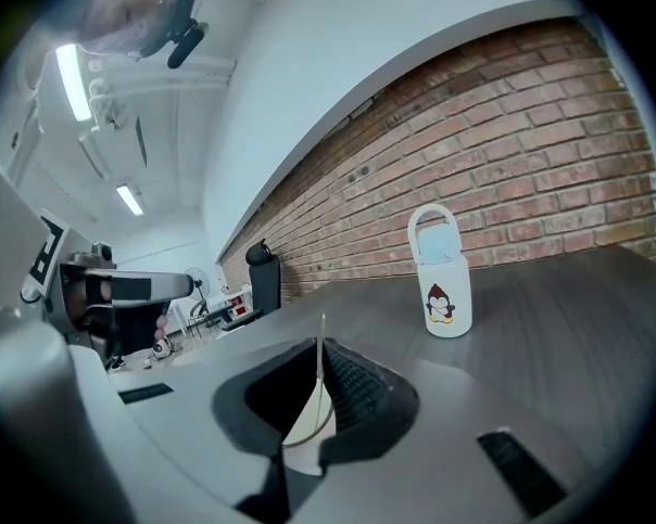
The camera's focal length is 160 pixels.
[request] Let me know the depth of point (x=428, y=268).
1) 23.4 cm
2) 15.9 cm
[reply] 1
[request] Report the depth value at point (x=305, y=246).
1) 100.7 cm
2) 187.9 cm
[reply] 1
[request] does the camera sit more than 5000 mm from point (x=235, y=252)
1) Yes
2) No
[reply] 2
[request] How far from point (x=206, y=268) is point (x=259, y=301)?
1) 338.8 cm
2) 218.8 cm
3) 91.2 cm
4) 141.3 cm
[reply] 1
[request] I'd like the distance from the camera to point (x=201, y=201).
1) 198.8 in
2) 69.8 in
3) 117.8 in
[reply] 3
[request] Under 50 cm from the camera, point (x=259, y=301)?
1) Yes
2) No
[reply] 2
